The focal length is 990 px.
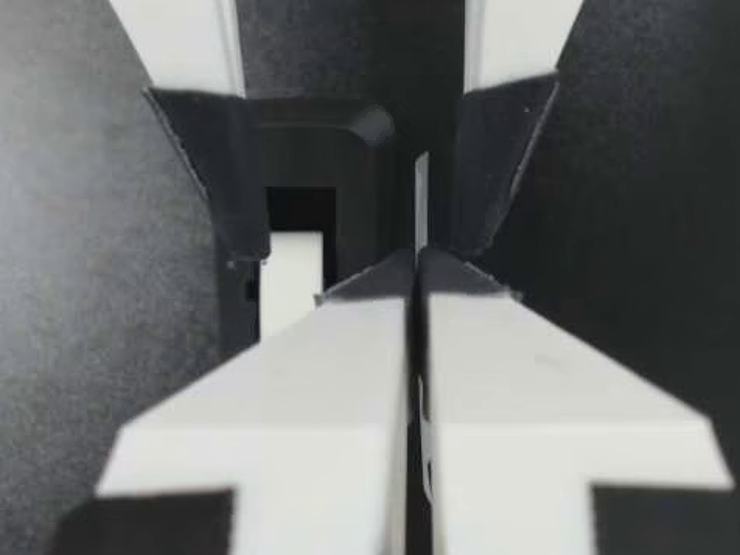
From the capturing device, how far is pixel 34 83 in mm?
369

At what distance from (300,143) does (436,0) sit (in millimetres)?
88

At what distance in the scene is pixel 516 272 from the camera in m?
0.367

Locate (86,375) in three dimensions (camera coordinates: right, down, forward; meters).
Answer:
(-0.106, 0.037, 0.373)

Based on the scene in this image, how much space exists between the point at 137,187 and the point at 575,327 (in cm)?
17.1

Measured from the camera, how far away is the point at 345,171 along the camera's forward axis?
320 millimetres

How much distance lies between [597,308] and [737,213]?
6.3 cm

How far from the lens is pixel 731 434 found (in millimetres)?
366

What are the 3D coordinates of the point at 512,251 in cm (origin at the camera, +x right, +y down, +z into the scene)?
(5.3, -1.0, 36.7)

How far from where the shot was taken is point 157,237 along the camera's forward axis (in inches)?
14.56

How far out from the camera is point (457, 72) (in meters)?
0.364

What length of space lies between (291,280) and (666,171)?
14.8 centimetres

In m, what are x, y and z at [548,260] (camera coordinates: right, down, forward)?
(0.066, -0.006, 0.367)

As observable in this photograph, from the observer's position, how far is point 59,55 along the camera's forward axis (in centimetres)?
36.9

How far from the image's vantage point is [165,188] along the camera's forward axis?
36.9 cm

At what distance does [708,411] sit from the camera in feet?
1.202

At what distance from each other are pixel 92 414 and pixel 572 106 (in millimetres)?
213

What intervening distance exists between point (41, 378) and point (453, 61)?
19.3cm
